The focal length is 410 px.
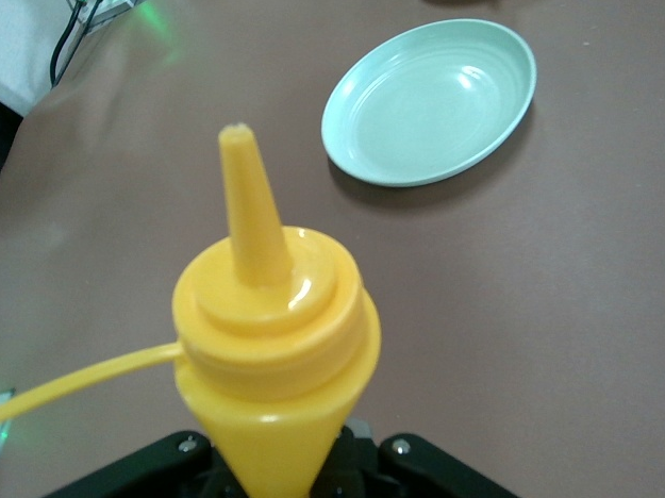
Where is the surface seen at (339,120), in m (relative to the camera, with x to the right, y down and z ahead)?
(0.008, -0.133, 0.429)

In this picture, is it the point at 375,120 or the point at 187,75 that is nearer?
the point at 375,120

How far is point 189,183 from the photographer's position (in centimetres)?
51.7

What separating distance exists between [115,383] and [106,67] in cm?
67.6

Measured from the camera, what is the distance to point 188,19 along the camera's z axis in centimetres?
75.3

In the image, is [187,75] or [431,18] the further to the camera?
[187,75]

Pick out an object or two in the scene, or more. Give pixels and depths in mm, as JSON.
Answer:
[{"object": "yellow squeeze bottle", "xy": [273, 347], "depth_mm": 82}]

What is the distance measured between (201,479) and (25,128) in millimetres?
996

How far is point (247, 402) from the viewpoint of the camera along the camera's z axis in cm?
8.8

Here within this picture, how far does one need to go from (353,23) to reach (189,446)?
1.781ft

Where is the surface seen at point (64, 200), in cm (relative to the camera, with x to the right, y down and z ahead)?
(-41.4, -7.5, 63.5)

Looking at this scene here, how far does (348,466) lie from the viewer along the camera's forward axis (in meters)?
0.10

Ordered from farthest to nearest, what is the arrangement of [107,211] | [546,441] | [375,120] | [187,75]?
[187,75], [107,211], [375,120], [546,441]

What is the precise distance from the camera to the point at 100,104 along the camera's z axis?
2.449ft

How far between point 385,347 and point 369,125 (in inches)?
9.03

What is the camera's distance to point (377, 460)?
0.11 metres

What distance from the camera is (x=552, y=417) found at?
24.5cm

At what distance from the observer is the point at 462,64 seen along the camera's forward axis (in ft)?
1.32
